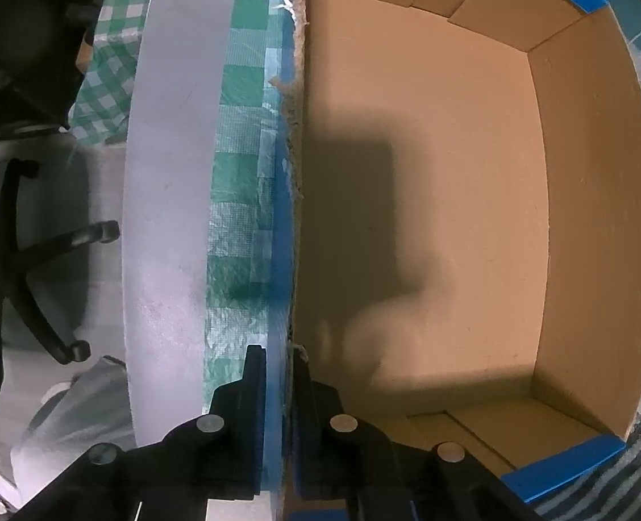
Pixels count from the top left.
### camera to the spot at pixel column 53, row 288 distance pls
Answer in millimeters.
806 millimetres.

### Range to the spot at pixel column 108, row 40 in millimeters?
453 millimetres.

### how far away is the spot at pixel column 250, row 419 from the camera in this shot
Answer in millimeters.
83 millimetres.

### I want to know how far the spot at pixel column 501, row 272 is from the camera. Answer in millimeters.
231 millimetres.

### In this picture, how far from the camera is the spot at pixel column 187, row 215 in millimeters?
187 millimetres.

